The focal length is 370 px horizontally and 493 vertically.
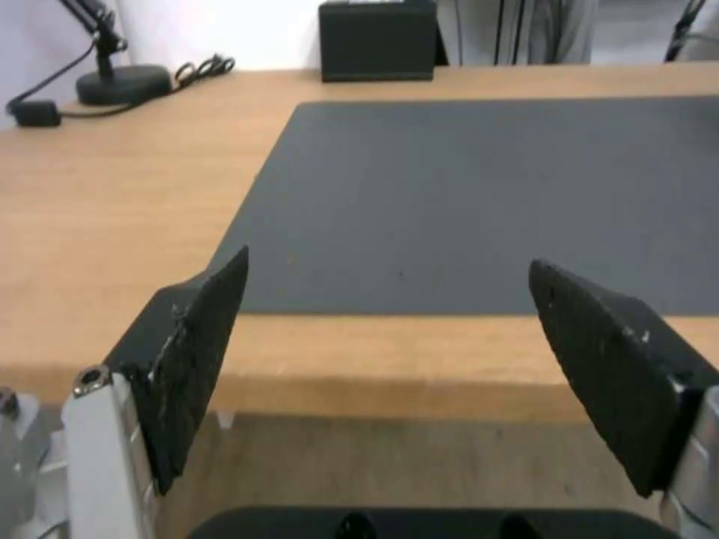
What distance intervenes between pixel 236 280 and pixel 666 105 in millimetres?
631

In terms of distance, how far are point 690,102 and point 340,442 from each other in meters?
0.941

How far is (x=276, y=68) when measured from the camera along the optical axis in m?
0.770

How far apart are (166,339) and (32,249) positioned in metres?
0.300

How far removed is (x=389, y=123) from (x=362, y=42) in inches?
8.73

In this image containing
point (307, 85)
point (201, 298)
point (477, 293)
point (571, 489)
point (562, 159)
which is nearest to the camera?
point (201, 298)

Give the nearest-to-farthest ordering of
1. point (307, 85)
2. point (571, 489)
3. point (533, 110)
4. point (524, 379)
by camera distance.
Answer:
point (524, 379) < point (533, 110) < point (307, 85) < point (571, 489)

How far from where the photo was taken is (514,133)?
17.07 inches

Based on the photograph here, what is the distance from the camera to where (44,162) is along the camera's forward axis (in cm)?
41.4

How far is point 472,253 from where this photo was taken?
25.9 cm

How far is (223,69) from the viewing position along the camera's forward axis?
2.421ft

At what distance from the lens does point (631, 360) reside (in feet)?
0.267

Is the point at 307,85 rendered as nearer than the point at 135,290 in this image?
No

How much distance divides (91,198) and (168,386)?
350 mm

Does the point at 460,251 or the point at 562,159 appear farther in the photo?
the point at 562,159

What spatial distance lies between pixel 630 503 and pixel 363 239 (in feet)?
3.449

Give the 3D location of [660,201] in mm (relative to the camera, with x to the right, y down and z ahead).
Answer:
(256, -44, 306)

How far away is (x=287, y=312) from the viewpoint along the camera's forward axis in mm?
225

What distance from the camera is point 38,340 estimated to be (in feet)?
0.707

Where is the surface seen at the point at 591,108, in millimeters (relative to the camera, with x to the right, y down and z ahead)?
(322, -168, 500)

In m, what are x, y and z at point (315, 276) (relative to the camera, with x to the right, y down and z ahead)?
(-0.029, 0.003, 0.247)

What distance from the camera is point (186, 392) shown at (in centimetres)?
8.7
